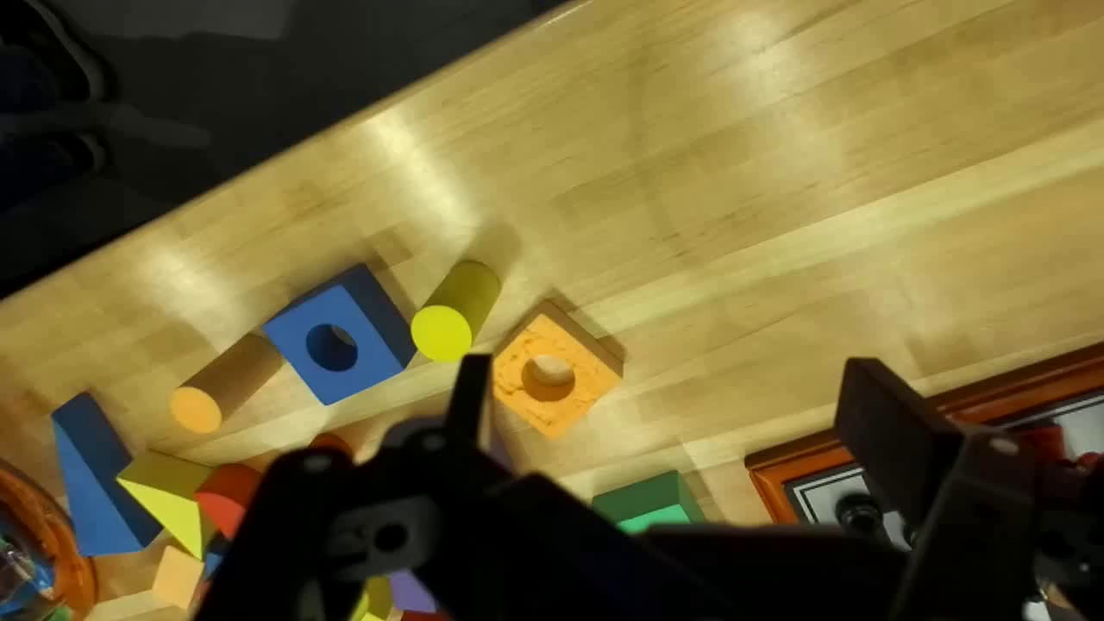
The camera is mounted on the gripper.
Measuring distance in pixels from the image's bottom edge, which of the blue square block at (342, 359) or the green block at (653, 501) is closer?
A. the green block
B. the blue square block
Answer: A
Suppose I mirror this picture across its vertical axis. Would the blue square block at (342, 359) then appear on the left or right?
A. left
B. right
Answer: B
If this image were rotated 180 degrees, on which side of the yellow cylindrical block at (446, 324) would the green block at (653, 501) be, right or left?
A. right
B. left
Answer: B
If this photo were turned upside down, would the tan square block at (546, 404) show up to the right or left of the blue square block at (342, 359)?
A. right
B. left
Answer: B
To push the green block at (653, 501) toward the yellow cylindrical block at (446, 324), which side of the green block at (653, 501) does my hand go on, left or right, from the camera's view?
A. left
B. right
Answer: B
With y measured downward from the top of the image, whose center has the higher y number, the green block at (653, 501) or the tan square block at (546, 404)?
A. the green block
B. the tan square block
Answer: A
